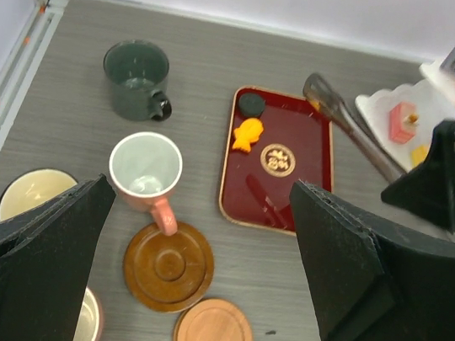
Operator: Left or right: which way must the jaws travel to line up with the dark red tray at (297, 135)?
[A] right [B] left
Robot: A
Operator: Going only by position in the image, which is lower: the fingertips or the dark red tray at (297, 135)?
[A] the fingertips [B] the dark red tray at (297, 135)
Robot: A
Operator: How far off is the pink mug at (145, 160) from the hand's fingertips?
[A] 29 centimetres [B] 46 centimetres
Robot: A
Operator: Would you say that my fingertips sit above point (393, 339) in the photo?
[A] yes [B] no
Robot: A
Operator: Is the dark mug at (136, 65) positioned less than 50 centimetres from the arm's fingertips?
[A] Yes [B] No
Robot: A
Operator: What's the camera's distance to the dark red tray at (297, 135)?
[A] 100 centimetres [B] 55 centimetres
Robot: B
